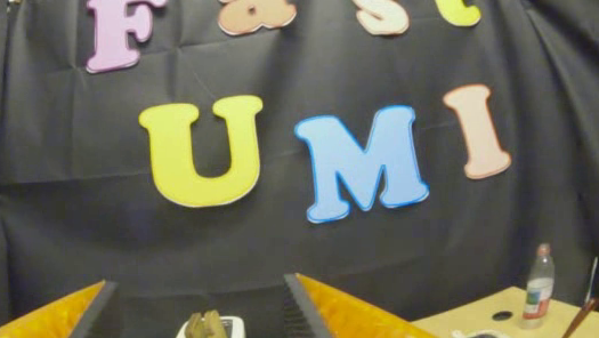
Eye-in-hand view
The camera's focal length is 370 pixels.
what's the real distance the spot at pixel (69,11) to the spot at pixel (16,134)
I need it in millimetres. 603 mm
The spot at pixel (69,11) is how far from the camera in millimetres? 1092 mm
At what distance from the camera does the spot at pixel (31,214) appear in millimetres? 946 mm
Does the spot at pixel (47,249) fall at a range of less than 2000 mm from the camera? Yes
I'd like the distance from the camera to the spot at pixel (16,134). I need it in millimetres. 991 mm
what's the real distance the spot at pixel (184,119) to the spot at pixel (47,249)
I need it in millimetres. 661 mm
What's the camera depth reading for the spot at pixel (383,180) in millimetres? 1085 mm
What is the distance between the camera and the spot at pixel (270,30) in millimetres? 1129 mm
